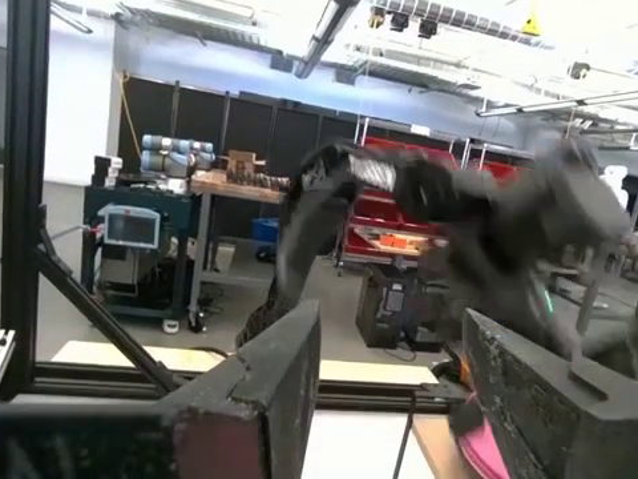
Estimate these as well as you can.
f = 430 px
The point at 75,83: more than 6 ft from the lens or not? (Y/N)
Y
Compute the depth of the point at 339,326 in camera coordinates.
10.1 ft
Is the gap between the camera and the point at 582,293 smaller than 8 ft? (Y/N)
N
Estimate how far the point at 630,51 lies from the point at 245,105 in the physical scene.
11.8 ft
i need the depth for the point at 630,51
12.6 ft
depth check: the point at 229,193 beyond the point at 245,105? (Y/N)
N
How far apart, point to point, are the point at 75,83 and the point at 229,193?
9.9 ft
